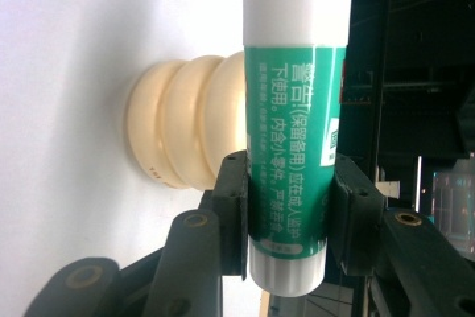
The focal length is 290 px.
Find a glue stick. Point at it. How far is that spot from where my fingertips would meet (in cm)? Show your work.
Where the fingertips would meet: pixel (280, 174), depth ≈ 11.2 cm
Glue stick: pixel (294, 29), depth ≈ 6.3 cm
Forward = object depth - fingertip depth = 6.3 - 11.2 = -4.9 cm
Right of the fingertips ≈ -0.1 cm
Down from the fingertips ≈ -3.5 cm
Distance = sqrt(forward^2 + right^2 + down^2) = sqrt((-4.9)^2 + (-0.1)^2 + (-3.5)^2) = 6.0 cm
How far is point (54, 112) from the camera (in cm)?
16.4
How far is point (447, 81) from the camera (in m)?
1.772
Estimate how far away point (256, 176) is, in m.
0.081
